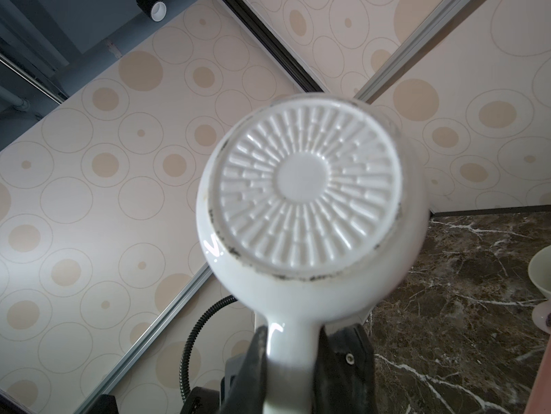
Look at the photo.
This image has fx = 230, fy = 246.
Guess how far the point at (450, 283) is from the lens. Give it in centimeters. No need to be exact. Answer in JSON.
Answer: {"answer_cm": 50}
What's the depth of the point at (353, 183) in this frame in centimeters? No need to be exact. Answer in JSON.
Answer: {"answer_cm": 8}
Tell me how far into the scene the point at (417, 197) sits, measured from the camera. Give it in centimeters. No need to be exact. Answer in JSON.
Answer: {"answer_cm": 8}
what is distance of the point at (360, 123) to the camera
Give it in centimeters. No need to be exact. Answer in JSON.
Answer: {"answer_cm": 9}
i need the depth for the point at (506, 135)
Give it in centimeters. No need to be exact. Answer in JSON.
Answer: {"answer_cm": 43}
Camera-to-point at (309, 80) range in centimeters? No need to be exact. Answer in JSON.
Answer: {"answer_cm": 70}
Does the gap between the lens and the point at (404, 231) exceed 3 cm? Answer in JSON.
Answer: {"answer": true}
